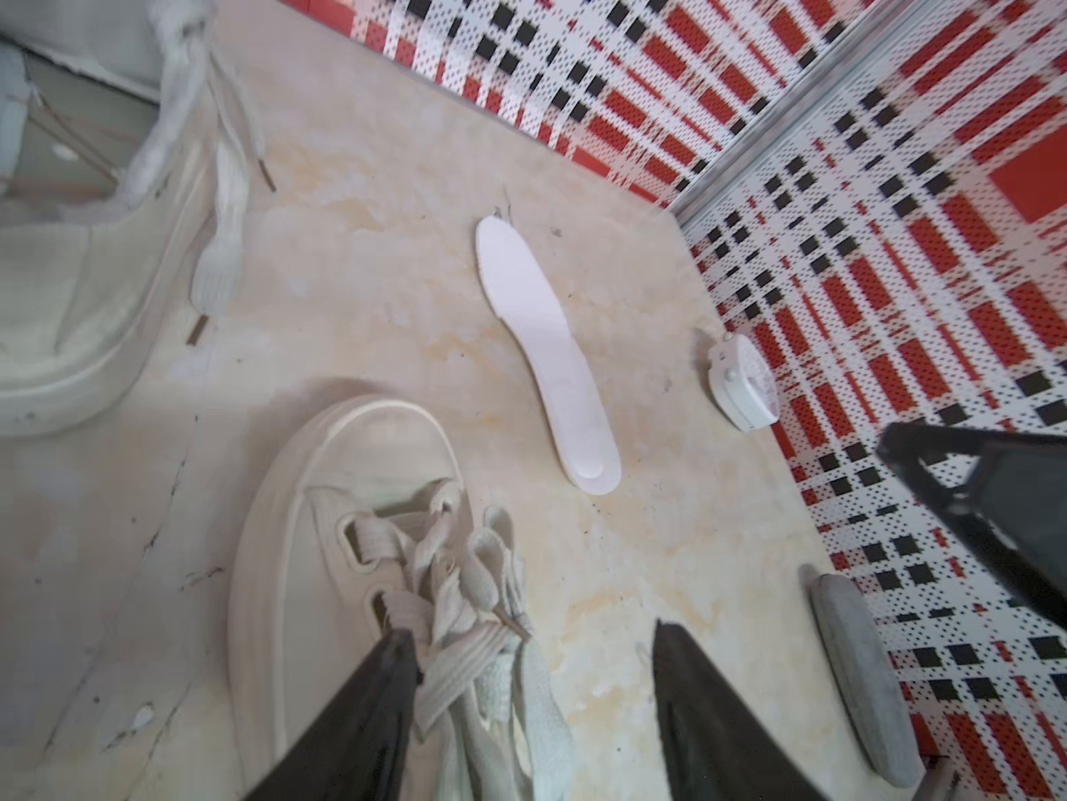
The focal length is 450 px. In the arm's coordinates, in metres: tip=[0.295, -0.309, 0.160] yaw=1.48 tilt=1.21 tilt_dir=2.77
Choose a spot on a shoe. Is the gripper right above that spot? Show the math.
Shoe: pixel (335, 485)
Spot straight below the gripper: (326, 704)
Gap right in the image ≈ -0.028 m (as if seen from straight overhead; perspective puts the point's pixel right of the landing spot)
Gap up in the image ≈ 0.068 m
Image right, in the arm's axes = (cos(yaw), sin(yaw)) = (cos(1.48), sin(1.48)) = (0.091, 0.996)
Image up, in the arm's axes = (-sin(yaw), cos(yaw)) = (-0.996, 0.091)
Move = gap right × image right + gap up × image up = -0.028 × (0.091, 0.996) + 0.068 × (-0.996, 0.091) = (-0.070, -0.022) m
Target = tip + move = (0.295, -0.309) + (-0.070, -0.022) = (0.225, -0.331) m
Length of the move = √((-0.070)² + (-0.022)²) = 0.073 m
Lined up (within 0.02 m)? 0.073 ≥ 0.02, so no
